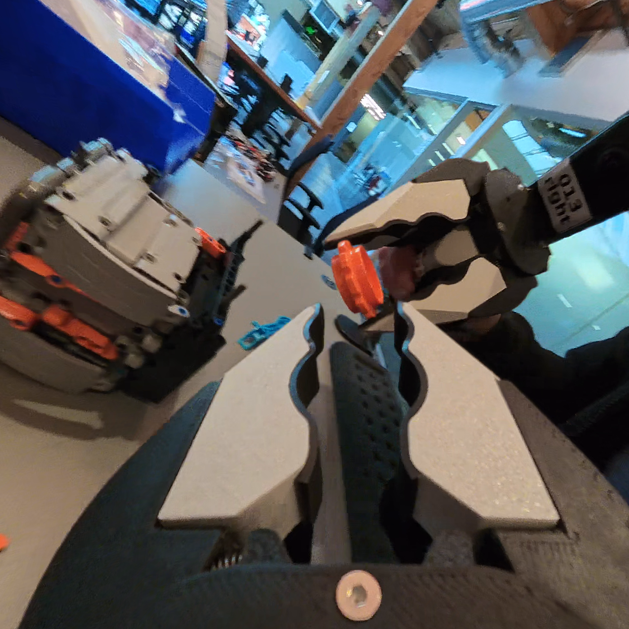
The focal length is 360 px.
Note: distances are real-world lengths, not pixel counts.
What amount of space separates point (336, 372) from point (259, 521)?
0.35 m

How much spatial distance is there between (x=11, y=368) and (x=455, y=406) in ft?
0.74

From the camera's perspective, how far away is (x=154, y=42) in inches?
19.42

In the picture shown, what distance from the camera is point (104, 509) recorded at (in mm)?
67

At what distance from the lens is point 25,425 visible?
0.626 feet

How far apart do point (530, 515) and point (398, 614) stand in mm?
30

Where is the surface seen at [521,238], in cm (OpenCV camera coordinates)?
(13.6, -4.8, 22.2)

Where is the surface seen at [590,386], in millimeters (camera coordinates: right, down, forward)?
(310, 82, 359)

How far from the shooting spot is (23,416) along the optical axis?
0.635 feet

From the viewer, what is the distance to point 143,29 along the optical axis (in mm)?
485

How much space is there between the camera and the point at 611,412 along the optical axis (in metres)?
0.27

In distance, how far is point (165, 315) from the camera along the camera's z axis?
0.19 meters

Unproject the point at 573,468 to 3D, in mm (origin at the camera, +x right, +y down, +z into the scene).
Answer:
(51, 30, 62)

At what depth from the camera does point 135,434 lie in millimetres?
220

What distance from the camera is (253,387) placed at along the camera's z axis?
3.64 inches
